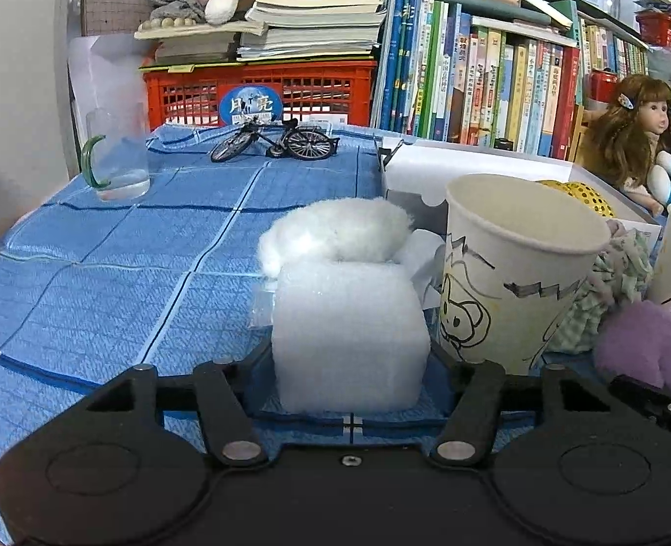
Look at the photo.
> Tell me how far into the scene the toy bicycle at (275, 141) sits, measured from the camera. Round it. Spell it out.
forty-nine centimetres
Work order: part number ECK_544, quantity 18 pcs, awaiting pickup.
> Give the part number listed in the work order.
The part number is ECK_544.
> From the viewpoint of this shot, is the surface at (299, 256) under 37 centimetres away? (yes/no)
yes
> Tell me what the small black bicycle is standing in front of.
The small black bicycle is in front of a red plastic basket.
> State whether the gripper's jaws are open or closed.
The gripper's jaws are open, with a white block between them.
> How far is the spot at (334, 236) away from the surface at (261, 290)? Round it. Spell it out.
six centimetres
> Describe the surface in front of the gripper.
It is a surface covered with a blue cloth that has a pattern of pale lines.
